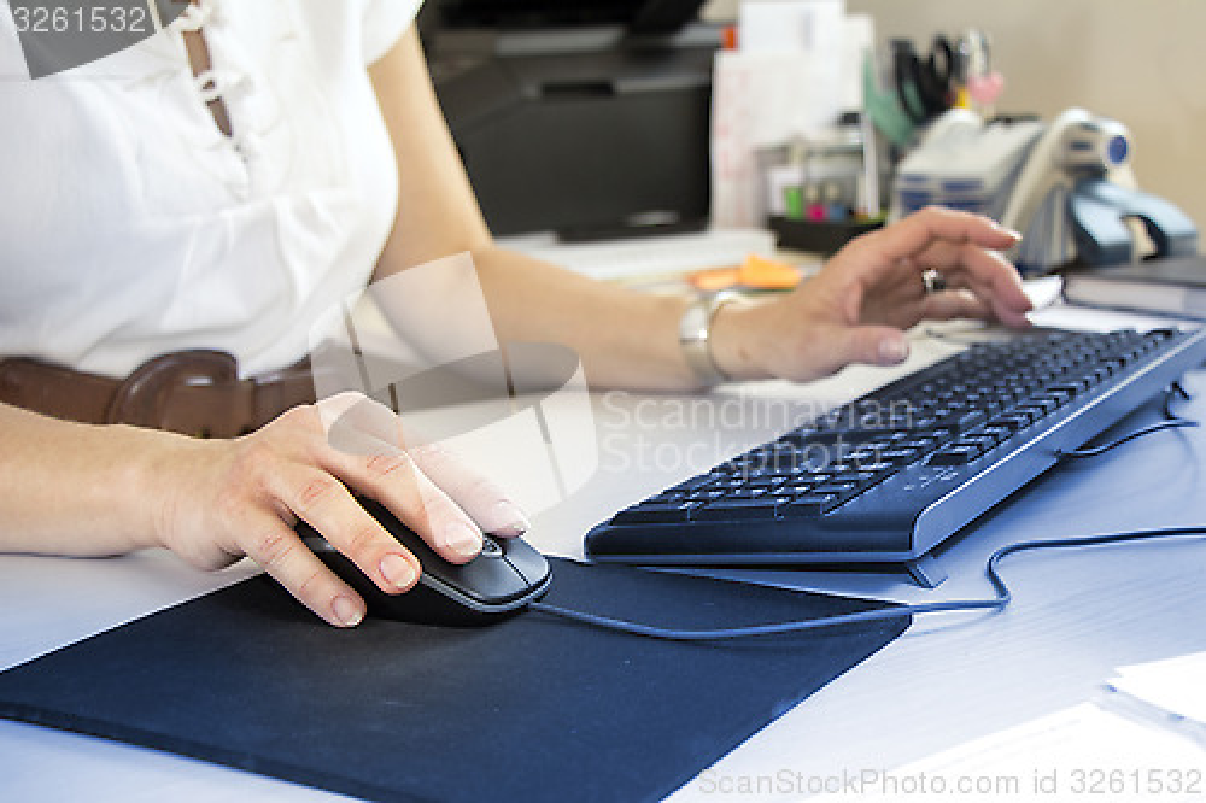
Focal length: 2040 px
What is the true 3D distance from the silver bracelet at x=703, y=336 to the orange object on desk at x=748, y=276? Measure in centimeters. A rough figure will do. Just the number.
24
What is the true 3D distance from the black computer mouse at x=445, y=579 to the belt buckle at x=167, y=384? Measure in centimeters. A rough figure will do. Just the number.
32
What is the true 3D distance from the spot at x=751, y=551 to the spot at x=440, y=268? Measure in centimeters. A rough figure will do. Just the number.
49
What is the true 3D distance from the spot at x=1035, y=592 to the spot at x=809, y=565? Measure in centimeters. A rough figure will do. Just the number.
10
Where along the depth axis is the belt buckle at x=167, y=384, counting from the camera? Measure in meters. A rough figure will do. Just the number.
1.09
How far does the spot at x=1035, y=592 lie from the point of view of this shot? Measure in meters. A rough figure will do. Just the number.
0.84
